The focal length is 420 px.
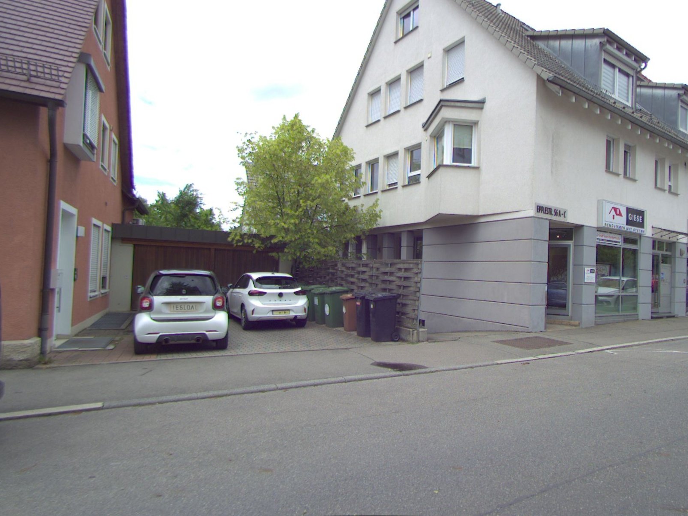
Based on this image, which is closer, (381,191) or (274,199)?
(274,199)

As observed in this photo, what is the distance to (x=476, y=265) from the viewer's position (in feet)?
40.2

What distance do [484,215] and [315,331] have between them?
19.1 ft

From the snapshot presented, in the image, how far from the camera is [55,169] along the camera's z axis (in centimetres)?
815

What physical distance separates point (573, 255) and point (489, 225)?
2.76 meters

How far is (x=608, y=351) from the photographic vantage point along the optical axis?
27.0 feet

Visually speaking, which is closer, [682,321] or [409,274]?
[409,274]

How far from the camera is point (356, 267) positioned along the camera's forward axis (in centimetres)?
1186

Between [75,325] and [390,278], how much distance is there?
738cm

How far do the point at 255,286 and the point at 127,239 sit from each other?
586cm

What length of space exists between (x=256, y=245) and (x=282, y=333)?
5.96 metres

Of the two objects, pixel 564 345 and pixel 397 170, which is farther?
pixel 397 170

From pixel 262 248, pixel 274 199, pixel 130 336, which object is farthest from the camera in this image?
pixel 262 248

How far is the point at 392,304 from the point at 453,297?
416cm

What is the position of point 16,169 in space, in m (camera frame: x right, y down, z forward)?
(-4.95, -1.29, 6.80)

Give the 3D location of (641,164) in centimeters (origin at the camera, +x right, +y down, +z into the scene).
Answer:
(1025, -311, 1393)

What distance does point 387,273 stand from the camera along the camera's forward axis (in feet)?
34.1

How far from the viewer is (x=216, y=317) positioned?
8.33 m

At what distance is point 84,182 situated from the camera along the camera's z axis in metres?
10.4

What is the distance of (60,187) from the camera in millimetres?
8519

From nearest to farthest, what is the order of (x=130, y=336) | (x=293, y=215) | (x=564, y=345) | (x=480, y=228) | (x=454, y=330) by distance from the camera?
(x=564, y=345) < (x=130, y=336) < (x=454, y=330) < (x=480, y=228) < (x=293, y=215)

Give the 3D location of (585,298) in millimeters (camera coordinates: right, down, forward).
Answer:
(7149, 1147, 12070)

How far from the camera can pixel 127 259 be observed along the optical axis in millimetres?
14268
